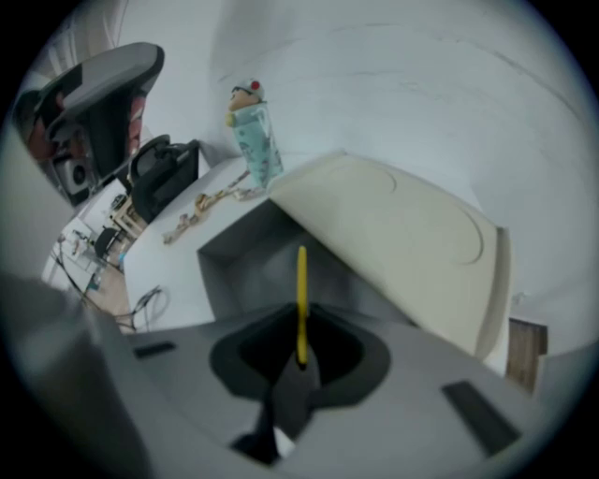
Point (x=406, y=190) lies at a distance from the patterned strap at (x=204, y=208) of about 39.9 centimetres.
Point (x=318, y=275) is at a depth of 15.8 centimetres.
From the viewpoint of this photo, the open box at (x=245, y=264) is 18.3 centimetres away.
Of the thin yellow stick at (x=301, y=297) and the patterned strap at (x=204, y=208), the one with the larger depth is the patterned strap.
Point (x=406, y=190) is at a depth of 12.5 centimetres.
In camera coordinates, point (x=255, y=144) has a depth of 22.7 centimetres.
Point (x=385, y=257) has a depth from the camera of 9.4 centimetres.
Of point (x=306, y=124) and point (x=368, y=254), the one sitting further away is point (x=306, y=124).
